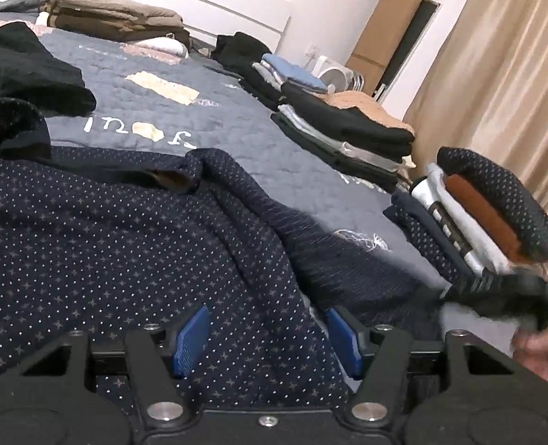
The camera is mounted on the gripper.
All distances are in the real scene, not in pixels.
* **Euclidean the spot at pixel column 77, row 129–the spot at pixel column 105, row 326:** 34.5 cm
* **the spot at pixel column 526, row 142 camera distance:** 118.4 cm
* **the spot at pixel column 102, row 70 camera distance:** 75.2 cm
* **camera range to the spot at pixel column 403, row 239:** 63.3 cm
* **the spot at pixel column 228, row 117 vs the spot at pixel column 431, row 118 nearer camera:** the spot at pixel column 228, row 117
